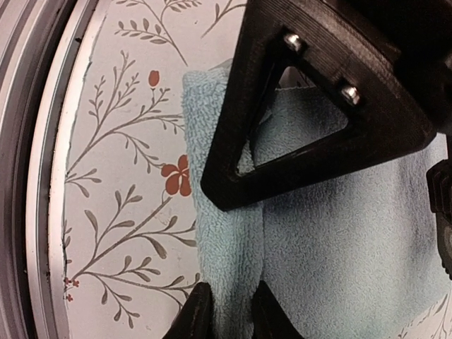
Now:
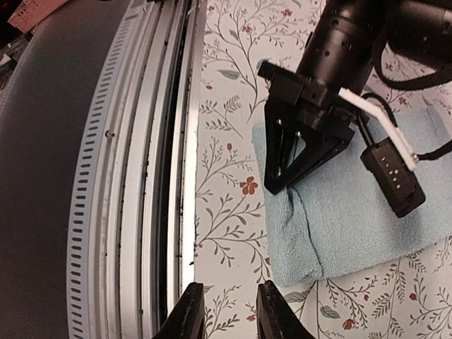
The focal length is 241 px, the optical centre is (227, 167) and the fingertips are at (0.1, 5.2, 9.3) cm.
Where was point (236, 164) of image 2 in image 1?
[160, 121]
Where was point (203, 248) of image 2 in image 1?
[80, 288]
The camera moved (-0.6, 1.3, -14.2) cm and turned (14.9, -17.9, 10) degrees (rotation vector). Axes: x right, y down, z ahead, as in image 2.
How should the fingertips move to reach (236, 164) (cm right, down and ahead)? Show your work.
Same point in image 1: (160, 121)
Lens distortion: small
With the camera's turn undone = (160, 121) rotated by (-14.9, 17.9, -10) degrees = (236, 190)
Parallax in y = 190 − 164 = 26 px
Pixels from centre = 190 − 167 = 23 px
Depth = (focal length × move down − pixels from centre × move ahead) / parallax = (241 × 1.3 − 23 × (-14.2)) / 26 = (313.3 − (-326.6)) / 26 = 639.9 / 26 = 24.6 cm
Right of the camera = (x − centre x) × depth / focal length = (236 − 227) × 24.6 / 241 = 0.9 cm
Down from the camera = (y − centre y) × depth / focal length = (164 − 167) × 24.6 / 241 = -0.3 cm
Offset = (right, down, depth) − fingertips = (0.9, -0.3, 24.6) − (0.1, 5.2, 9.3) = (0.8, -5.5, 15.3) cm
Between the fingers? no
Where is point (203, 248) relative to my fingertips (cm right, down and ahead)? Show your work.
Same point in image 1: (80, 288)
Lens distortion: too large to triangulate
Depth ≈ 23.3 cm
Right of the camera ≈ -2.4 cm
Down from the camera ≈ 8.2 cm
Offset = (right, down, depth) − fingertips = (-2.4, 8.2, 23.3) − (0.1, 5.2, 9.3) = (-2.5, 3.0, 14.0) cm
Between the fingers? no
